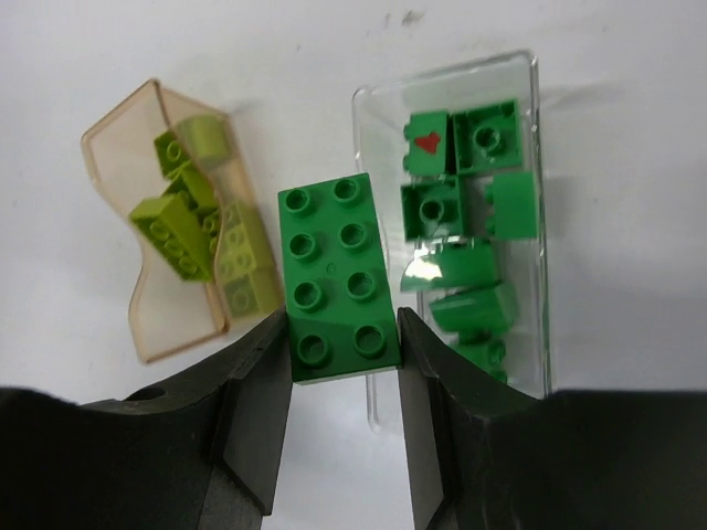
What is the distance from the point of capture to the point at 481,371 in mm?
91

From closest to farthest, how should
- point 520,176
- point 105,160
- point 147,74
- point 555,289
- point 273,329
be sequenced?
point 273,329
point 520,176
point 555,289
point 105,160
point 147,74

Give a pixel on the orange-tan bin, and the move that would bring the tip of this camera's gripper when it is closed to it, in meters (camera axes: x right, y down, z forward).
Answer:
[116, 177], offset (-0.166, -0.078, 0.150)

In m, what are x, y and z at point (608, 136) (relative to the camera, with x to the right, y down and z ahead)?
(0.121, -0.062, 0.212)

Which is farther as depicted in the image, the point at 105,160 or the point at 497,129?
the point at 105,160

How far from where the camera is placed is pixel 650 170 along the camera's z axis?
0.205 metres

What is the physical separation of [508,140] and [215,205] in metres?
0.198

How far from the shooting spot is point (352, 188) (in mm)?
149

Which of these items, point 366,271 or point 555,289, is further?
point 555,289

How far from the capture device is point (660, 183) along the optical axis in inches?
8.02

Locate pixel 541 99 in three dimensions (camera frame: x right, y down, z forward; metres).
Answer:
(0.093, -0.085, 0.225)

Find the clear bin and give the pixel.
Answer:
[381, 133]

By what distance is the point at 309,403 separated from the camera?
0.294 m

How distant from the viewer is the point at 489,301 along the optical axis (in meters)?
0.192

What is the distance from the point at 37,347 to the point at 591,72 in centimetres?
52.9

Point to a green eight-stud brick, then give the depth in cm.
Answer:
[331,265], 13.9 cm

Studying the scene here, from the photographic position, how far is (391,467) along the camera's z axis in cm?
26.9

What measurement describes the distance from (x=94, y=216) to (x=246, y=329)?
7.96 inches

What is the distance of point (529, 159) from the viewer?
22.1 cm

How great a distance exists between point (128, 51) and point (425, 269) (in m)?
0.325
